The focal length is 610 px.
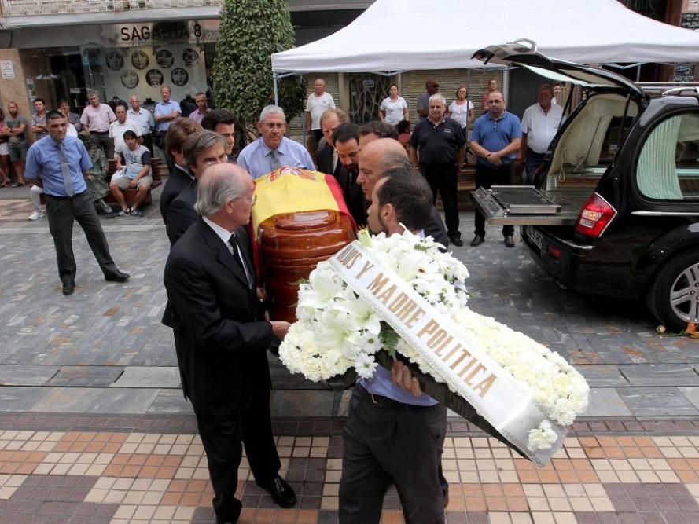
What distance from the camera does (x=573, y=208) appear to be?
552cm

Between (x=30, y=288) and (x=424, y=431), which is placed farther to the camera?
(x=30, y=288)

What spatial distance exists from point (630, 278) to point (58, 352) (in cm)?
469

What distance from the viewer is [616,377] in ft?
14.1

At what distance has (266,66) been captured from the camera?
31.6 ft

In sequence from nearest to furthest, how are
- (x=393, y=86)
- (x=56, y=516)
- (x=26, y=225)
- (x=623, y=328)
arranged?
(x=56, y=516)
(x=623, y=328)
(x=26, y=225)
(x=393, y=86)

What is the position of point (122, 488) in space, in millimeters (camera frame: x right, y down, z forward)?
(-1277, 1272, 3377)

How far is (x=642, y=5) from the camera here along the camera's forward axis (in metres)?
13.5

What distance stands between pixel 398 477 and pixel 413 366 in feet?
1.82

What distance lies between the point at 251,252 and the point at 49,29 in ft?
43.5

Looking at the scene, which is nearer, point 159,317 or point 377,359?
point 377,359

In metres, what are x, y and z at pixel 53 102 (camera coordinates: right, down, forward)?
(-7.01, -3.79, 14.22)

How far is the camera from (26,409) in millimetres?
4186

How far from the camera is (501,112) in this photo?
744 centimetres

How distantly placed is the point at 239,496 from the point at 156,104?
11505 mm

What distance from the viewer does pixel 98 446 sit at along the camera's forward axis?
375 cm

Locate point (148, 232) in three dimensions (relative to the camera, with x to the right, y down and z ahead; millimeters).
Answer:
(-2846, -412, 8507)

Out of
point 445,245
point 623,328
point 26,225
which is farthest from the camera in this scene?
point 26,225

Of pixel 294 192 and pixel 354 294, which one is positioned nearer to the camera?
pixel 354 294

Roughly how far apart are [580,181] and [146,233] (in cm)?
569

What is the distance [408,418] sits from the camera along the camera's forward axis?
226cm

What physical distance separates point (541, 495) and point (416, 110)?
11837 mm

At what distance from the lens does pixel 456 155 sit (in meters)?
7.35
